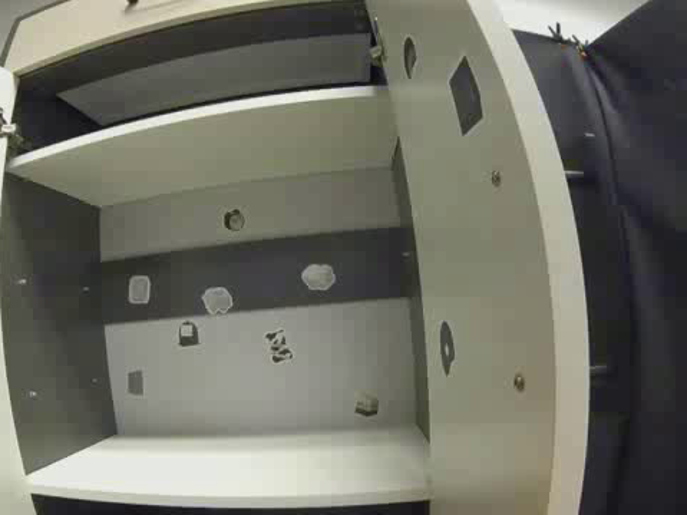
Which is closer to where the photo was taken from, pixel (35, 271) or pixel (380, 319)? pixel (35, 271)
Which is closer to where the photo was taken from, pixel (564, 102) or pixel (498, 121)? pixel (498, 121)
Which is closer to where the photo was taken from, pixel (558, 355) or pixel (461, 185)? pixel (558, 355)
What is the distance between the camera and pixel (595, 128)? about 104.8 cm
